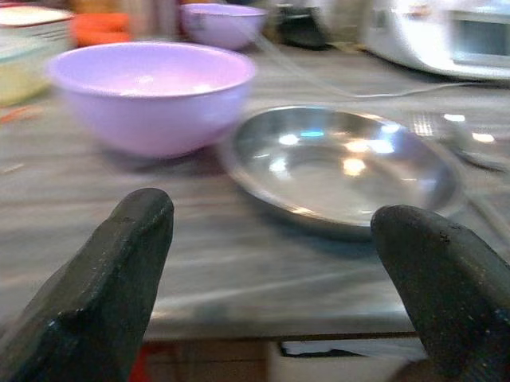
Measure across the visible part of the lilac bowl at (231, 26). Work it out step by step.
True size ≈ 13.8 cm
Edges: (183, 23), (261, 29)
Size in pixels = √((261 − 183)² + (29 − 23)²) = 78 px
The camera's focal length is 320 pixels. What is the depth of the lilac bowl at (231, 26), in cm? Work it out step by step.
Depth = focal length × true size / size in pixels = 320 × 13.8 / 78 = 56.6 cm
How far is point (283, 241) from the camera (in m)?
0.187
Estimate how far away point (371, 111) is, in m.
0.365
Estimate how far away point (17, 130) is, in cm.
26.9
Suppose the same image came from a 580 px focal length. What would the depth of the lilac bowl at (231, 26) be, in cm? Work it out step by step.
Depth = focal length × true size / size in pixels = 580 × 13.8 / 78 = 102.6 cm
